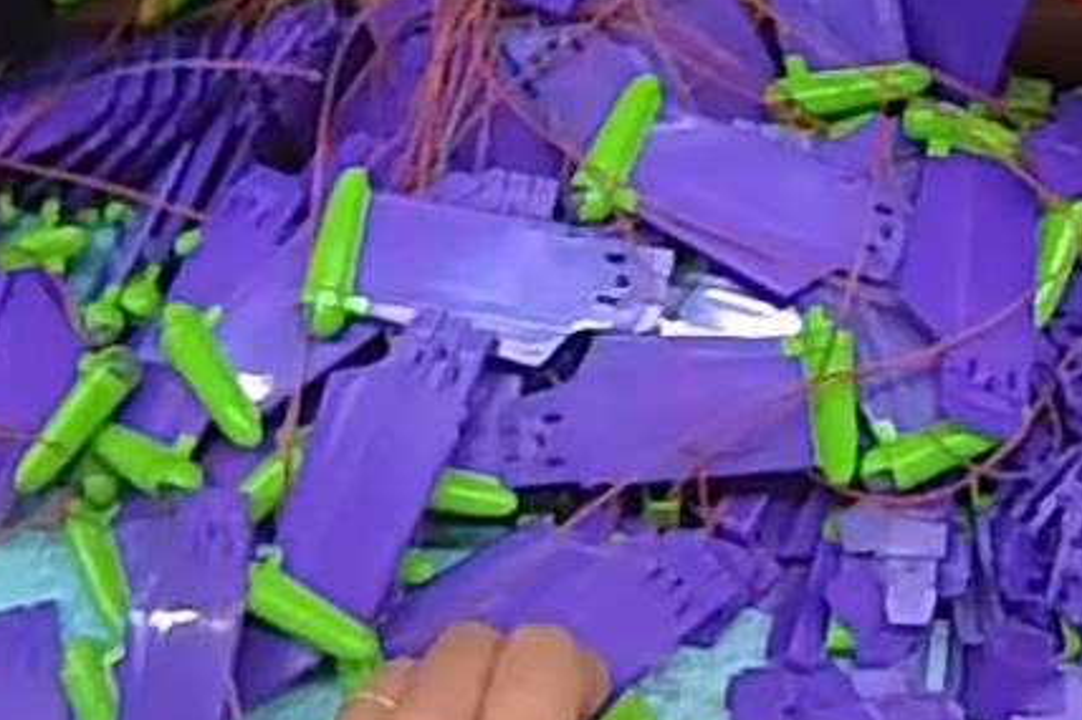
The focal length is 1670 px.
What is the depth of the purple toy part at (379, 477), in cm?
41.9
